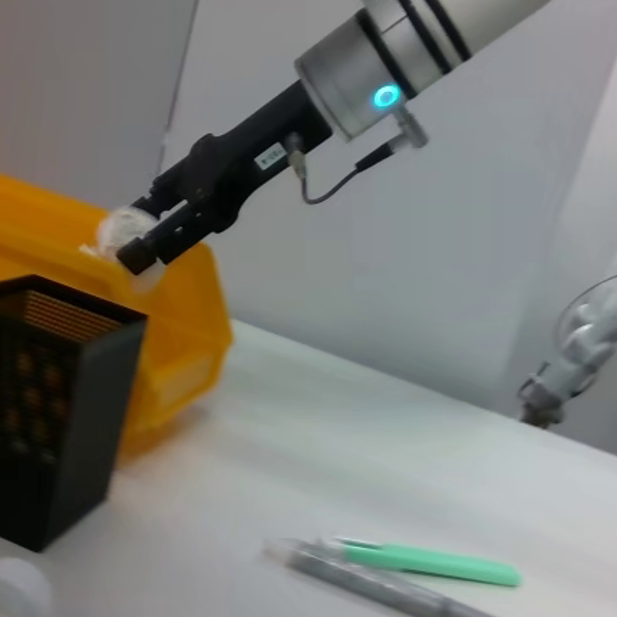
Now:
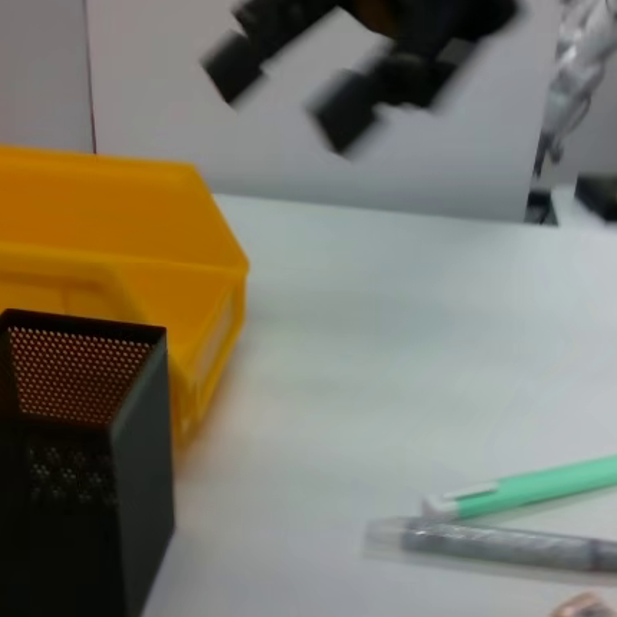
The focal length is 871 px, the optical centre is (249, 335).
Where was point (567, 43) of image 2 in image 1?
[584, 321]
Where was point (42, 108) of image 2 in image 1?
[107, 202]
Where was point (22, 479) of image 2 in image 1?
[4, 378]
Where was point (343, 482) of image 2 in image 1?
[257, 514]
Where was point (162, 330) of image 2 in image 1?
[143, 316]
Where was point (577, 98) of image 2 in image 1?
[584, 368]
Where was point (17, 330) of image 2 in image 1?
[35, 294]
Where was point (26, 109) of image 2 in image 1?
[94, 197]
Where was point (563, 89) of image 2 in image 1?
[574, 358]
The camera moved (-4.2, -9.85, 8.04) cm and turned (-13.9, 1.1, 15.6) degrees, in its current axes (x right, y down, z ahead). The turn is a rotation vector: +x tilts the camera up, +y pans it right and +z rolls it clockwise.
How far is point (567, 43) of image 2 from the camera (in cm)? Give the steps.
Match in image 1: (584, 321)
Lens distortion: small
With the camera's turn undone = (584, 321) rotated by (13.9, -1.1, -15.6) degrees = (534, 15)
Disparity in x = 534 - 567 = -33 px
Pixels from centre = 534 - 249 = 285 px
Depth = (focal length * move right - pixels from centre * move ahead) / disparity = (871 * (-4.2) - 285 * 8.04) / (-33) = (-3658.2 - 2291.4) / (-33) = -5949.6 / (-33) = 180.3 cm
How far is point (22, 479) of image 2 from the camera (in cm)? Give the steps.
Match in image 1: (4, 378)
Lens distortion: small
With the camera's turn undone = (4, 378) rotated by (13.9, -1.1, -15.6) degrees = (-24, 235)
Disparity in y = 235 - 479 = -244 px
Pixels from centre = 235 - 335 = -100 px
Depth = (focal length * move down - pixels from centre * move ahead) / disparity = (871 * (-9.85) - (-100) * 8.04) / (-244) = (-8579.35 - (-804)) / (-244) = -7775.35 / (-244) = 31.9 cm
